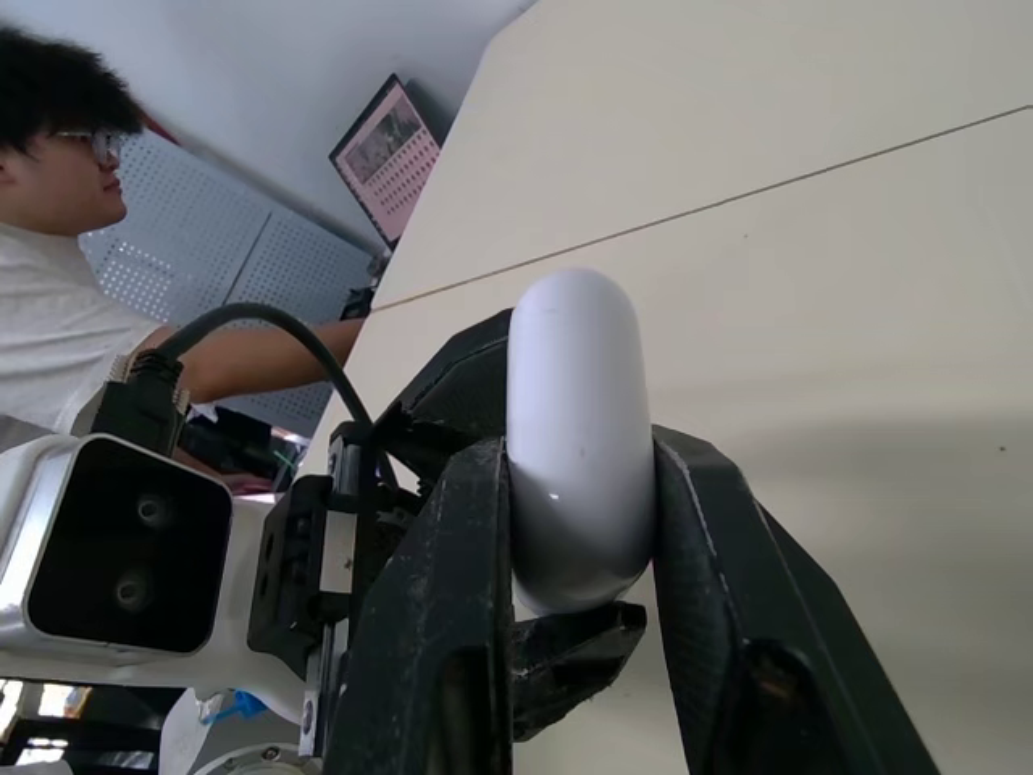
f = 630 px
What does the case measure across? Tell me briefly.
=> Looks like 1.9 centimeters.
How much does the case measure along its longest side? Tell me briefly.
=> close to 4.7 centimeters
